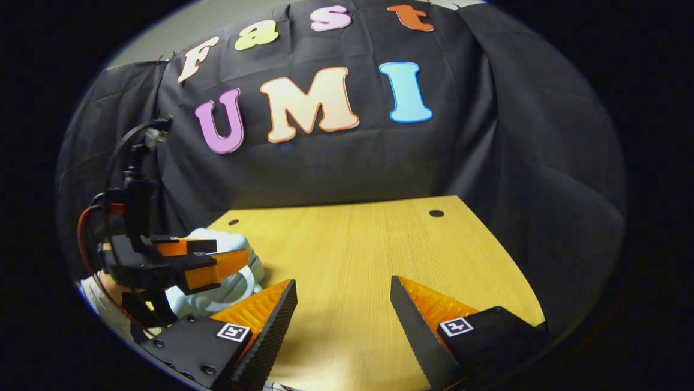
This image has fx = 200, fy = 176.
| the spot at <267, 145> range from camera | 73.8 centimeters |
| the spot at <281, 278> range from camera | 44.3 centimeters |
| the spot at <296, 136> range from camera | 72.5 centimeters |
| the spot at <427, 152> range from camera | 72.7 centimeters |
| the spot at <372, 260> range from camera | 48.7 centimeters |
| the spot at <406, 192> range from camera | 80.2 centimeters |
